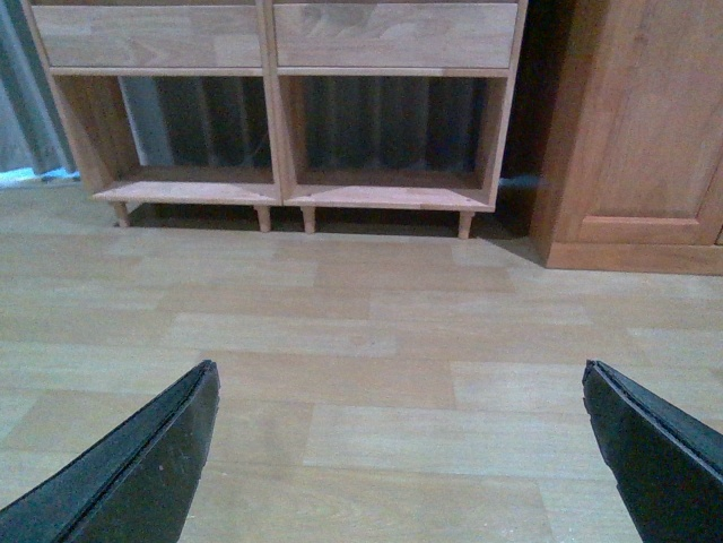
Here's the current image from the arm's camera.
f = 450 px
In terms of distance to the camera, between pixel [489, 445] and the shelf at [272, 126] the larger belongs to the shelf at [272, 126].
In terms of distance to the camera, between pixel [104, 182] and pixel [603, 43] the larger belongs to pixel [104, 182].
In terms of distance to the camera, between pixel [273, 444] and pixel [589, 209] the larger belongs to pixel [589, 209].
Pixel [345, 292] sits 106.8 centimeters from the camera.
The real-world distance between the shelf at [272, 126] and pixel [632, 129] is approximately 82.6 centimeters.
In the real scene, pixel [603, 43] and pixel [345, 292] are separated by 74.2 centimeters, point to point.
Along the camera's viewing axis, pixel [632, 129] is 95.3 centimeters out.
